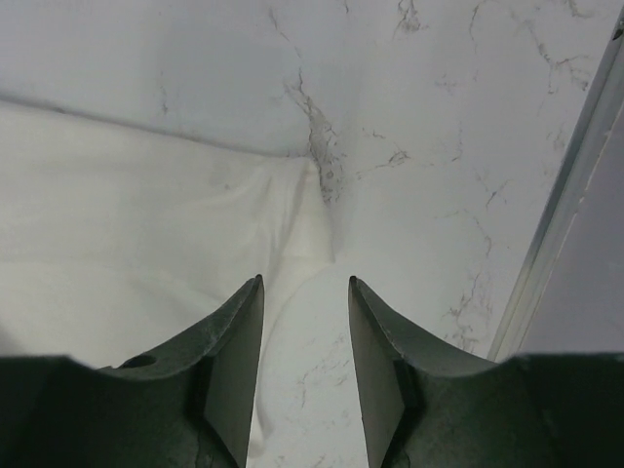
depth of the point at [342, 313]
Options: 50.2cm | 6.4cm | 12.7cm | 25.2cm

25.2cm

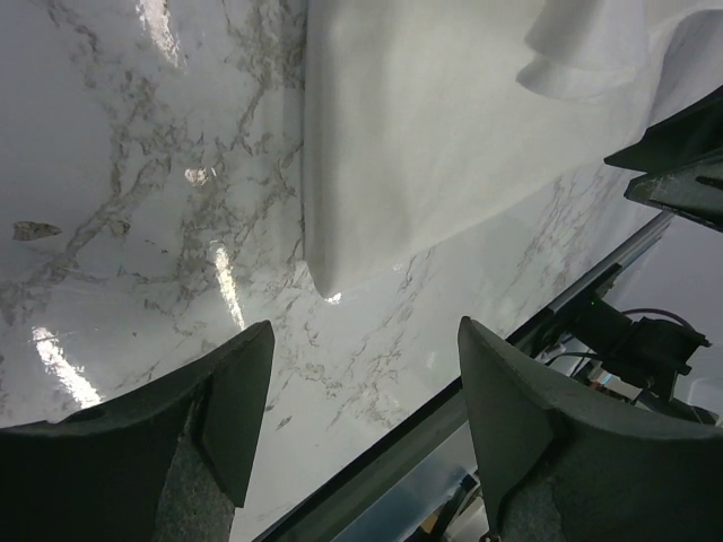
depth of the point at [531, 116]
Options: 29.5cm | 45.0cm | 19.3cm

19.3cm

